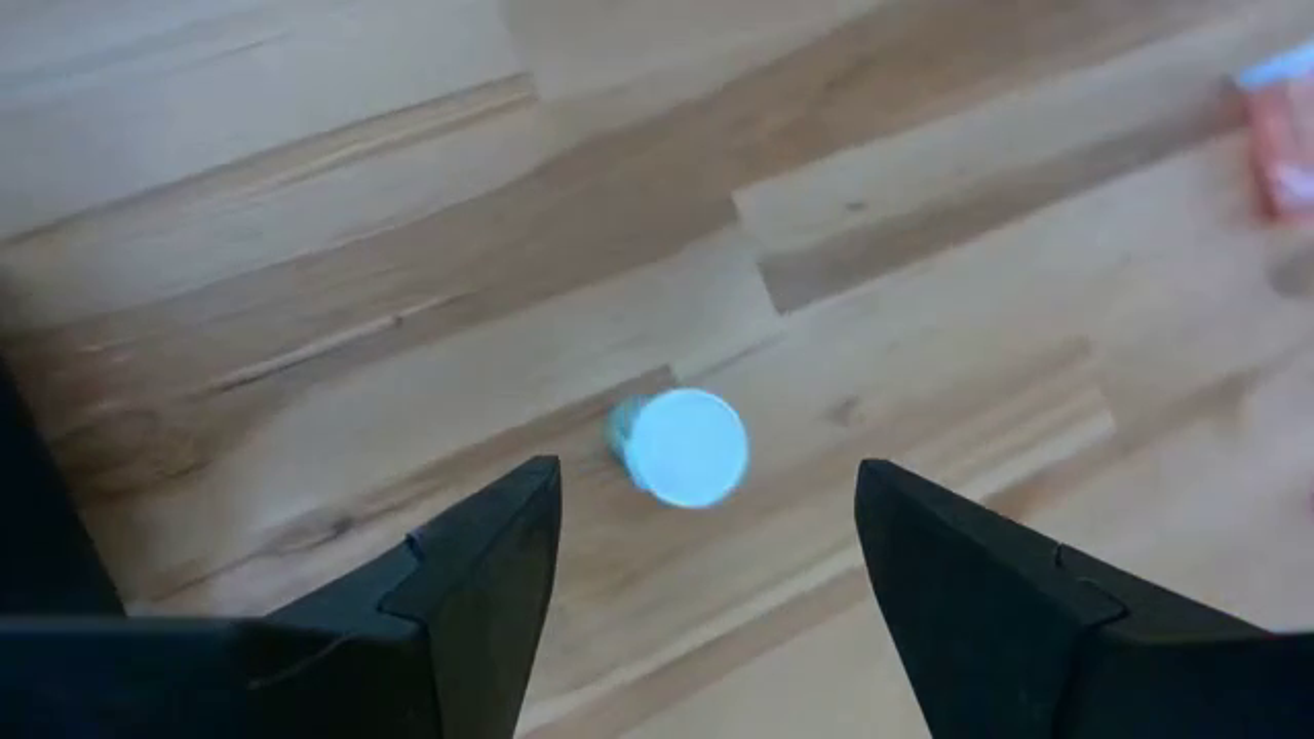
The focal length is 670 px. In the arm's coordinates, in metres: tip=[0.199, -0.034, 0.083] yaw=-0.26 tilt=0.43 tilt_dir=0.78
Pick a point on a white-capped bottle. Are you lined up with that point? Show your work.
White-capped bottle: at (678, 446)
Going straight down, the gripper lands at: (666, 464)
Error right in the picture ≈ 0.002 m
Error up in the picture ≈ 0.004 m
Picture right, in the arm's axes = (cos(yaw), sin(yaw)) = (cos(-0.26), sin(-0.26)) = (0.966, -0.257)
Picture up, in the arm's axes = (-sin(yaw), cos(yaw)) = (0.257, 0.966)
Move = error right * picture right + error up * picture up = 0.002 * (0.966, -0.257) + 0.004 * (0.257, 0.966) = (0.003, 0.003) m
Target = tip + move = (0.199, -0.034) + (0.003, 0.003) = (0.202, -0.031) m
Distance to move = sqrt(0.003^2 + 0.003^2) = 0.004 m
Lined up (within 0.02 m)? 0.004 < 0.02, so yes
